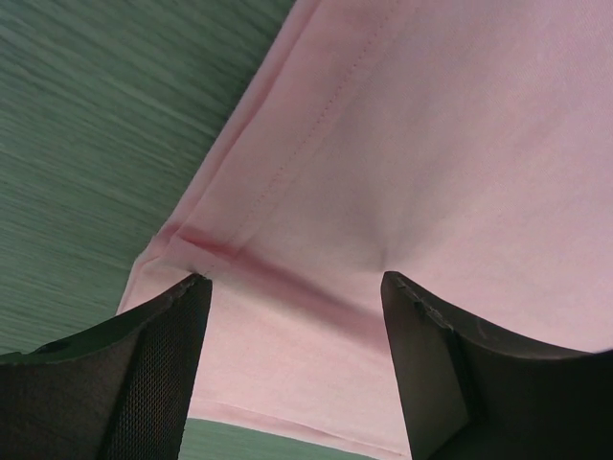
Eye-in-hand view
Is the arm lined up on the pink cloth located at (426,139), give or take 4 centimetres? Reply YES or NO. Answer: NO
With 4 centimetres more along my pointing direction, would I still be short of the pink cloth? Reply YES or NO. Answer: NO
